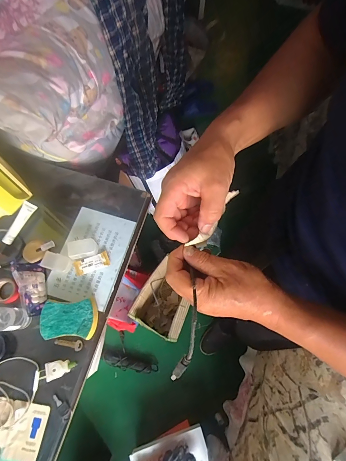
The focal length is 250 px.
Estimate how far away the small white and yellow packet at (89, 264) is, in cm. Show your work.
Endpoints: (74, 269), (109, 257)
Real size ≈ 8.0 cm
Size in pixels = sqrt((109 - 74)^2 + (269 - 257)^2) = 37 px
Distance from the camera = focal length * real size / size in pixels = 250 * 8.0 / 37 = 54.1 cm
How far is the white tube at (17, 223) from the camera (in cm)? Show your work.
Endpoints: (31, 203), (7, 245)
Real size ≈ 10.8 cm
Size in pixels = sqrt((31 - 7)^2 + (245 - 203)^2) = 48 px
Distance from the camera = focal length * real size / size in pixels = 250 * 10.8 / 48 = 56.2 cm
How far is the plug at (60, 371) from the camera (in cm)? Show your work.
Endpoints: (39, 378), (77, 363)
Real size ≈ 7.7 cm
Size in pixels = sqrt((77 - 39)^2 + (378 - 363)^2) = 41 px
Distance from the camera = focal length * real size / size in pixels = 250 * 7.7 / 41 = 47.0 cm
